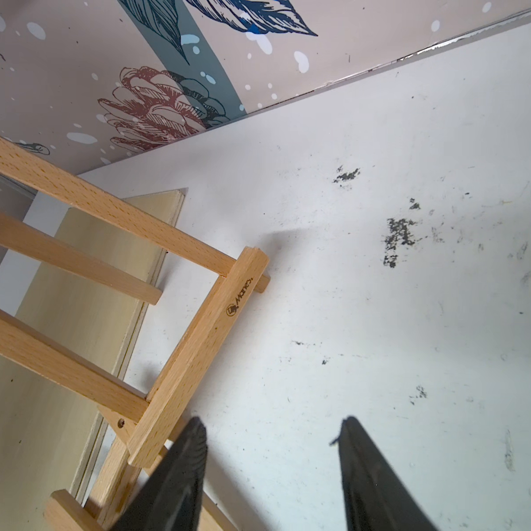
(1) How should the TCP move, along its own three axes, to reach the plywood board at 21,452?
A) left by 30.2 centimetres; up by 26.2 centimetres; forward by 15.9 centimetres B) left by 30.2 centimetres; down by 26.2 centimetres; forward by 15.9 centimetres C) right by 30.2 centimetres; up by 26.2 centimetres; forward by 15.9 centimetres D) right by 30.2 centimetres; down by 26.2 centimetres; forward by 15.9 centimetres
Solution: B
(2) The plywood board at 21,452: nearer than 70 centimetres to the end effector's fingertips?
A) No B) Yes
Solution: B
